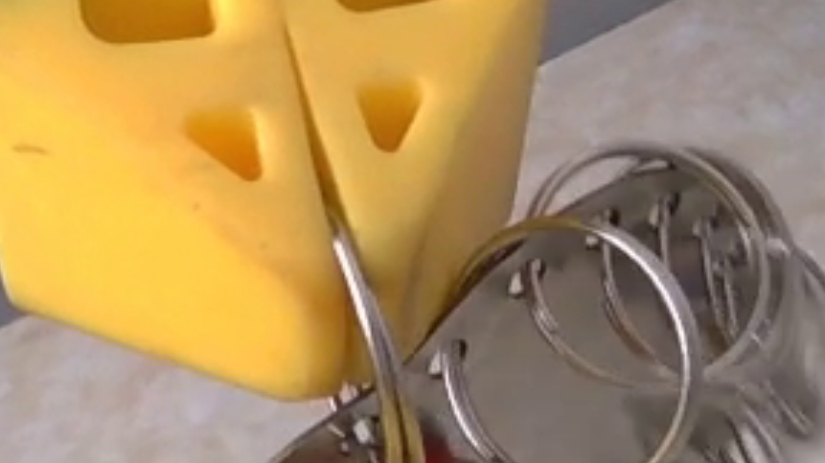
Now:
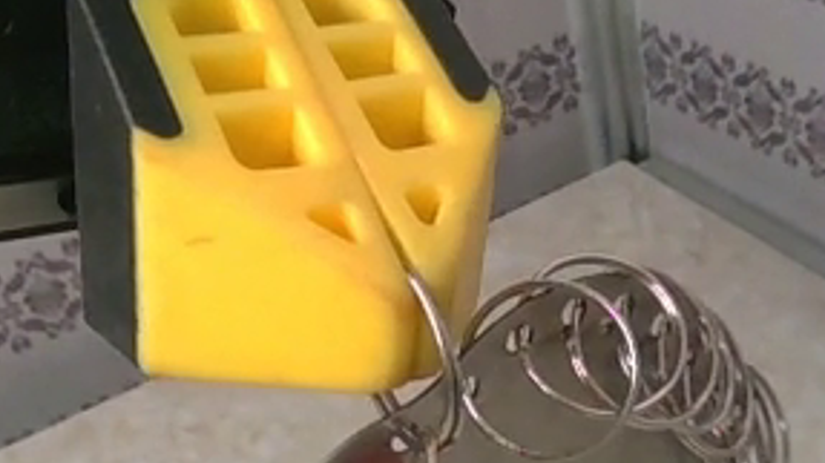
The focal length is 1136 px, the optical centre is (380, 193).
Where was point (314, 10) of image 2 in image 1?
moved
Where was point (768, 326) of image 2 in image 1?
out of view
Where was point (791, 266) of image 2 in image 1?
out of view
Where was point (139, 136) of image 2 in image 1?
moved
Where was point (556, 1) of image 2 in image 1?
out of view
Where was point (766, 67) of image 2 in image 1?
out of view
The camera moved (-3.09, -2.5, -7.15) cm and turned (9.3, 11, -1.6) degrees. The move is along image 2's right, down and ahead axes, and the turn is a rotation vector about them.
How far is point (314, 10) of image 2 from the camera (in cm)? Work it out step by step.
Same point in image 1: it moved, so can't triangulate
Depth ~ 16.2 cm
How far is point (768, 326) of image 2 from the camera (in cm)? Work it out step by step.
Same point in image 1: out of view, so can't triangulate
Depth ~ 72.0 cm
